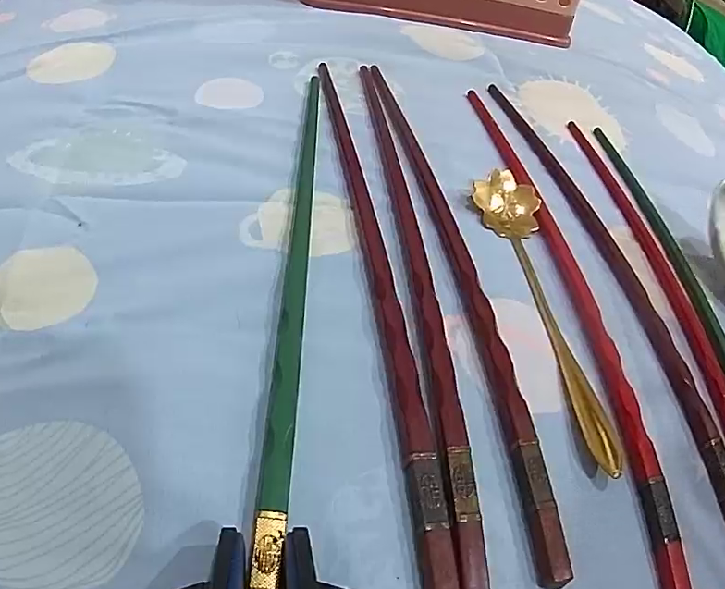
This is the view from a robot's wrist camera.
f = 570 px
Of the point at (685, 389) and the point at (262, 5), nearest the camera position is the point at (685, 389).
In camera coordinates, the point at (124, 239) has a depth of 17 centimeters.
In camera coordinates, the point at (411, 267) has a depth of 18 centimeters.
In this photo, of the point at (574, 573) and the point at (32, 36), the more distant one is the point at (32, 36).
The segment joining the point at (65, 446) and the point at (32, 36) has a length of 26 centimeters.
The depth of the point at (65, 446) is 12 centimeters.
